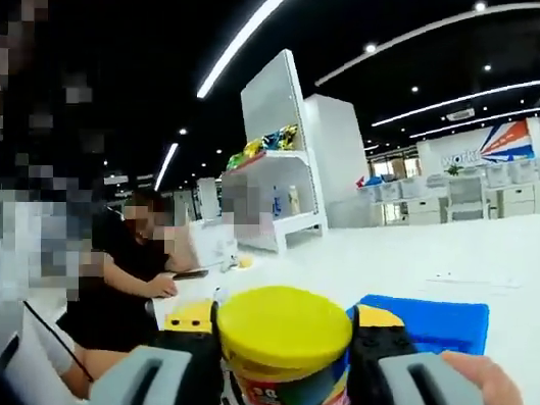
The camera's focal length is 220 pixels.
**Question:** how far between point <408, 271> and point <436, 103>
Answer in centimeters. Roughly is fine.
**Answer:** 473 centimeters

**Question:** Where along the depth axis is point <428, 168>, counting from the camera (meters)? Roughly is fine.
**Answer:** 5.49 meters

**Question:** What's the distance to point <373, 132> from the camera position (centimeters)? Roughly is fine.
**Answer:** 487 centimeters

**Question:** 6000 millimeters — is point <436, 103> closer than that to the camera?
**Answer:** yes

